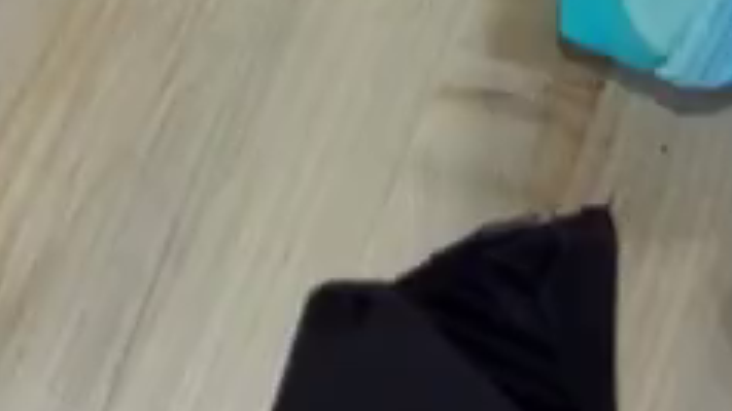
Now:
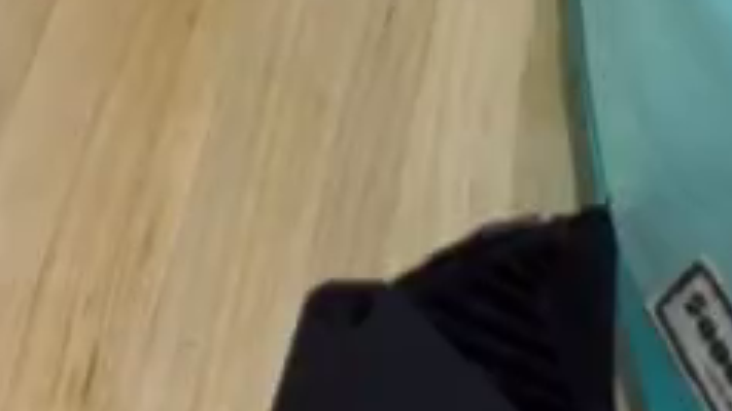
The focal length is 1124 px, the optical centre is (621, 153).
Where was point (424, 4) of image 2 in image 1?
out of view
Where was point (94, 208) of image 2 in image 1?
out of view
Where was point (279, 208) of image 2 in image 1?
out of view
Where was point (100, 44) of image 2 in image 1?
out of view
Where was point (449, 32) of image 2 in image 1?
out of view
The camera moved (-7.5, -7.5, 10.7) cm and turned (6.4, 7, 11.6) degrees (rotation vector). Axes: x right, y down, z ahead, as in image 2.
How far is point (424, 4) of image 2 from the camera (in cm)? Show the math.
Match in image 1: out of view, so can't triangulate
Depth by eye ~ 28.0 cm
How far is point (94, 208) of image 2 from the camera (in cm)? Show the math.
Match in image 1: out of view, so can't triangulate
Depth by eye ~ 25.0 cm
